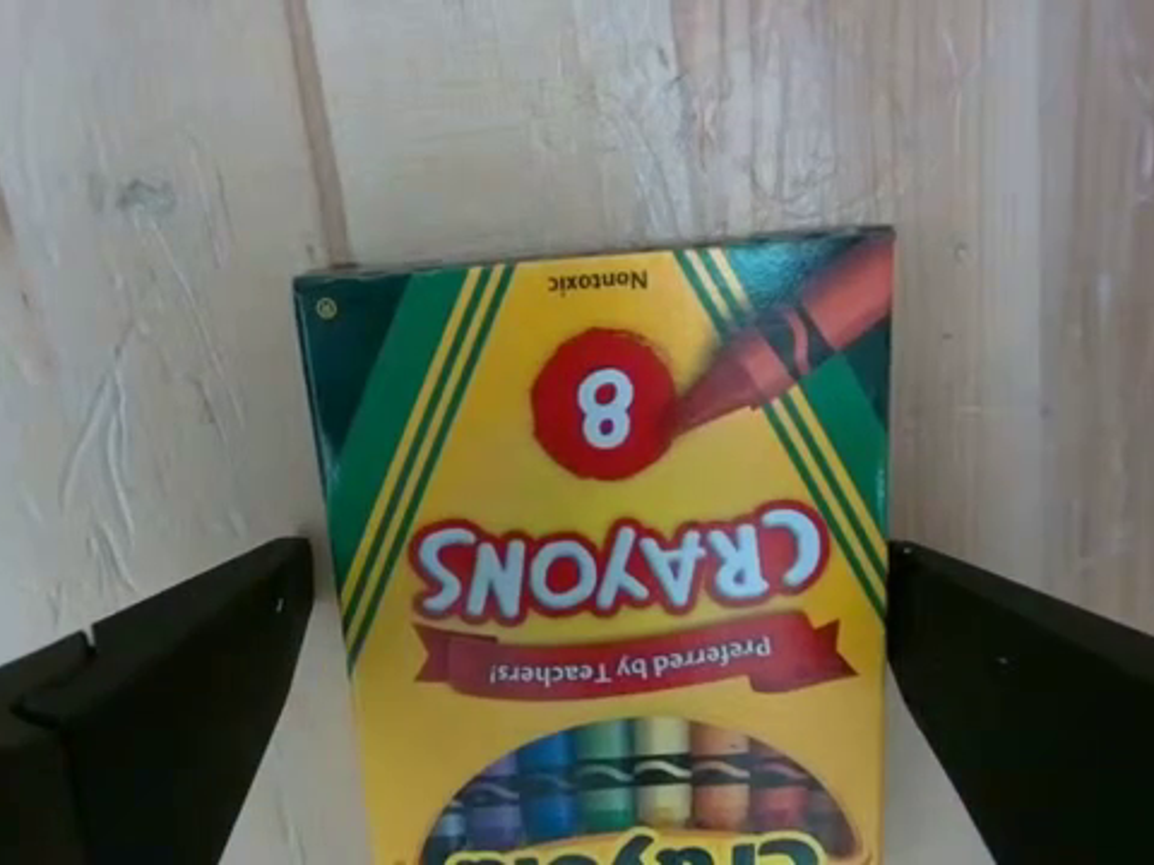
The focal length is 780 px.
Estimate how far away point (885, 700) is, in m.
0.100
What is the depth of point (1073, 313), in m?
0.095
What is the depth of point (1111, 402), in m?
0.098
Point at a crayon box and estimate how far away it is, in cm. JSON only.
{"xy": [602, 416], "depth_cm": 9.0}
